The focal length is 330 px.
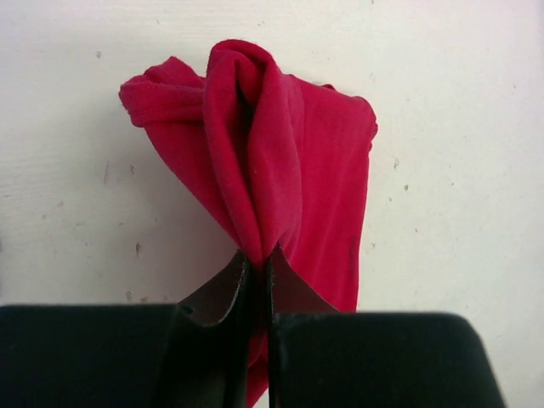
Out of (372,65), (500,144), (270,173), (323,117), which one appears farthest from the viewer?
(500,144)

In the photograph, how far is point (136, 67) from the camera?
0.222 meters

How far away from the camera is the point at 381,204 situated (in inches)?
12.66

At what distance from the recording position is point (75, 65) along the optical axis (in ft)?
0.679

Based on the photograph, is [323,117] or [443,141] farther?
[443,141]

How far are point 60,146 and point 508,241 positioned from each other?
48.7 centimetres

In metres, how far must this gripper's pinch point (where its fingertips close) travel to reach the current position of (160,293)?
0.122

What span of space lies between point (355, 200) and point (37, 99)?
0.238 meters

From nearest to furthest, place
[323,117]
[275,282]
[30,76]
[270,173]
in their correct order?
1. [275,282]
2. [270,173]
3. [30,76]
4. [323,117]

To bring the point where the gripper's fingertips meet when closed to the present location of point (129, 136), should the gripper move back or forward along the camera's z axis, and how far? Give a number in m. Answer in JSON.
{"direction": "forward", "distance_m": 0.074}

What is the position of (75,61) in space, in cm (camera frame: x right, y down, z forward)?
(-12.8, -9.2, 20.7)

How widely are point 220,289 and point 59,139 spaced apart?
0.179 m

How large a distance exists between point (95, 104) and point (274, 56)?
13.8 cm

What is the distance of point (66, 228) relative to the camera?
209 millimetres

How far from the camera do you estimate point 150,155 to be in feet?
0.752

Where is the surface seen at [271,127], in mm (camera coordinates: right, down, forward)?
(-2, -30, 124)

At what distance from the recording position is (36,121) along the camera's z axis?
0.655 ft

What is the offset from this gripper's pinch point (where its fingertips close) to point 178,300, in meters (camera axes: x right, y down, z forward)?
(-0.064, 0.044, 0.093)

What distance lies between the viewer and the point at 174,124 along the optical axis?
13.6cm

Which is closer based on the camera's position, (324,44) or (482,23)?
(324,44)

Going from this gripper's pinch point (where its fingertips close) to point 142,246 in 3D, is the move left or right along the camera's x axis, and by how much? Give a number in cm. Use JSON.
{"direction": "left", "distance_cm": 8.6}

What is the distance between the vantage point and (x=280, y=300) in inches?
3.22

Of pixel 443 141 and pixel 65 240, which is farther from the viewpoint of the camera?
pixel 443 141

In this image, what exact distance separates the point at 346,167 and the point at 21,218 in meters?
0.228

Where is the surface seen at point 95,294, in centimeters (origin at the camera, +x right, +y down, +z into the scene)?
(-12.1, 5.8, 21.8)

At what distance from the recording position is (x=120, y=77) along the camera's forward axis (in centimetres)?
21.8

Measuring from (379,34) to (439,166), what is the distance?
0.150 metres
